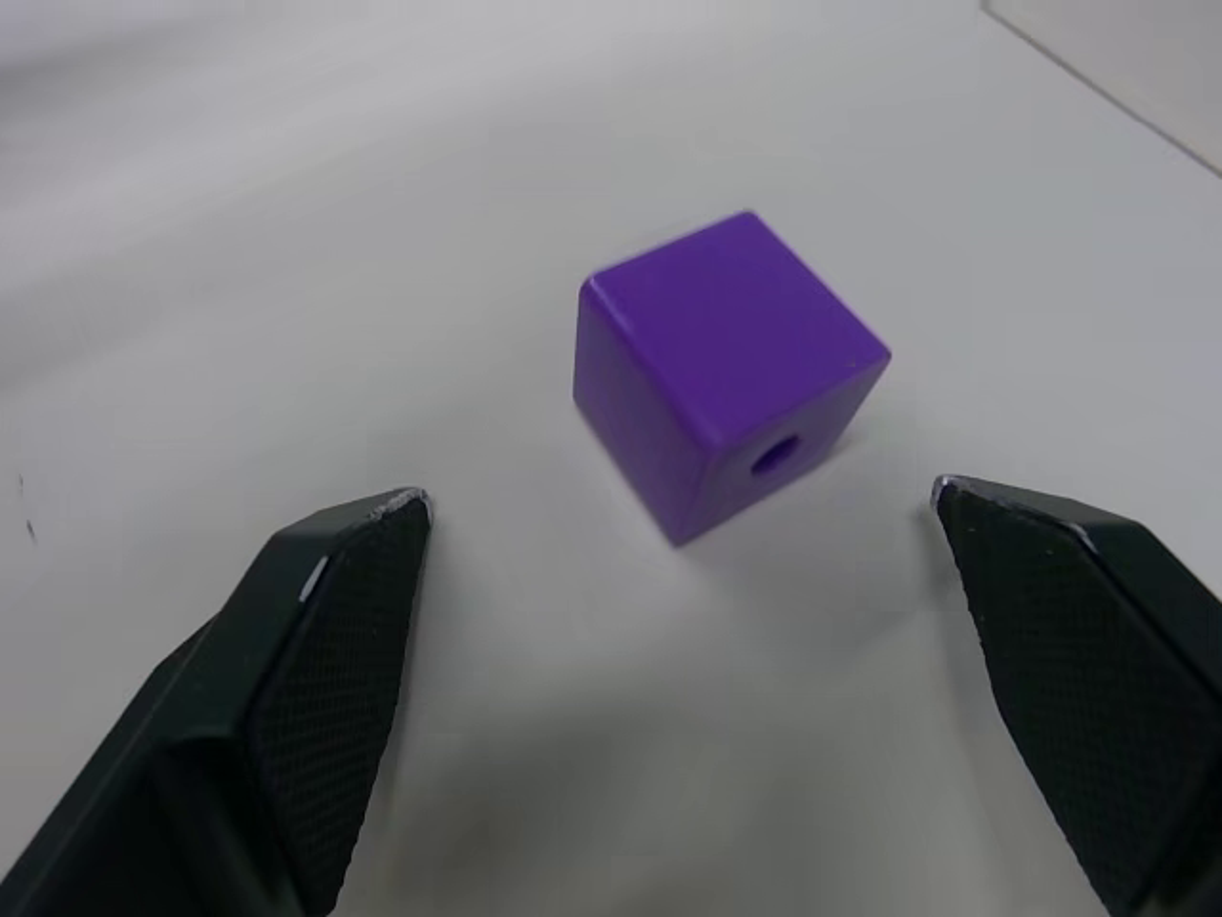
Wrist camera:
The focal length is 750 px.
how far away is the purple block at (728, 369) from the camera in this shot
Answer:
Maybe 3.4 inches.
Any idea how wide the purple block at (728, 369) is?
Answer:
roughly 1.5 inches
